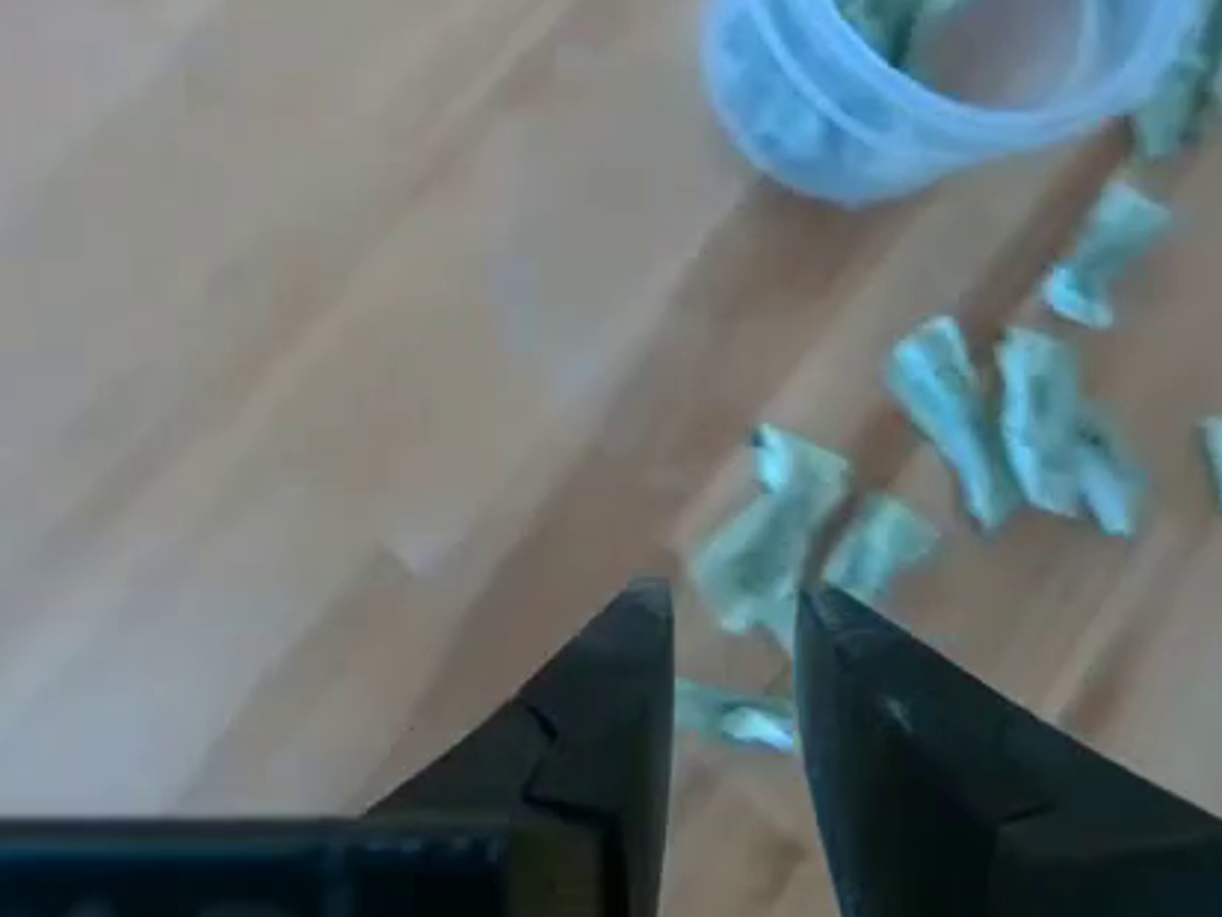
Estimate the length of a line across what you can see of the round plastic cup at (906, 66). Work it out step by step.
Physical size ~ 11.8 cm
Edges: (702, 66), (1167, 66)
Apparent size = 1167 - 702 = 465 px
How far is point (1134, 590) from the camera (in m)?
0.302
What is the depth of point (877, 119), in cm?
20.7
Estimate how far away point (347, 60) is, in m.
0.250
